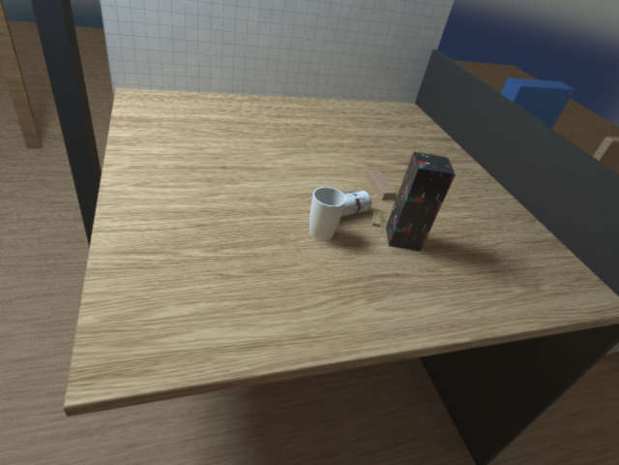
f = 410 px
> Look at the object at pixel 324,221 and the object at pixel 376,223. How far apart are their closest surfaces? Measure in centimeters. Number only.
11
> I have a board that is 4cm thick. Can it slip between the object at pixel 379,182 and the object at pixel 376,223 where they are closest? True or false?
True
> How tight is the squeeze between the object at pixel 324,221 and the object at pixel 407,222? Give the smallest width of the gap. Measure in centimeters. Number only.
13
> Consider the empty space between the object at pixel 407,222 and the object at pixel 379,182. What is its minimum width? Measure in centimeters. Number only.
12
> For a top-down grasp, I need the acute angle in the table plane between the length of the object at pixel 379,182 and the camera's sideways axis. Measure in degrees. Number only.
73
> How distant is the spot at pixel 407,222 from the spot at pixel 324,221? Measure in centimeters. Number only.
20
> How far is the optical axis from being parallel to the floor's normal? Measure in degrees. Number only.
51
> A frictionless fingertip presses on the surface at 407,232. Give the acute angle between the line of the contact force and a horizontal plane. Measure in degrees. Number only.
0
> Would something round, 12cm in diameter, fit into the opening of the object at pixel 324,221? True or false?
False
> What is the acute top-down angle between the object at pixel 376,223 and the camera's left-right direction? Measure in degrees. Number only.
81
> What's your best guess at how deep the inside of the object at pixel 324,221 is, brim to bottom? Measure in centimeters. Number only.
11
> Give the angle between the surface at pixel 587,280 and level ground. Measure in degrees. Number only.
0
